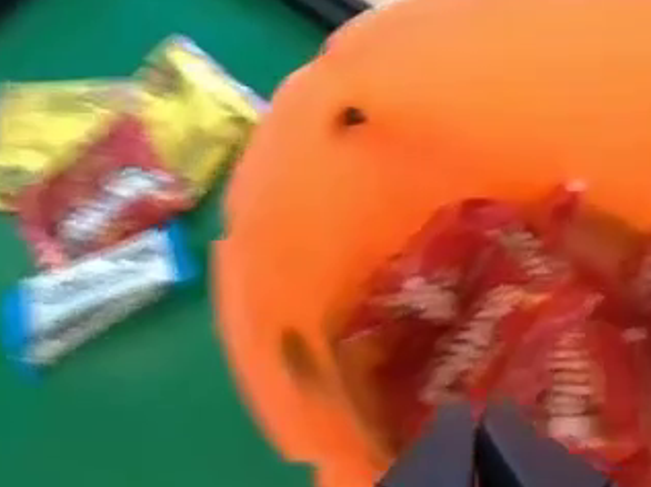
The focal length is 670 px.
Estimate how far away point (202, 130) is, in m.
0.345
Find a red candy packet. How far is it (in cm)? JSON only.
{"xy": [113, 194], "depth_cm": 33.6}
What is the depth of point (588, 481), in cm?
7.4
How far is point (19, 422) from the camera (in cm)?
31.6
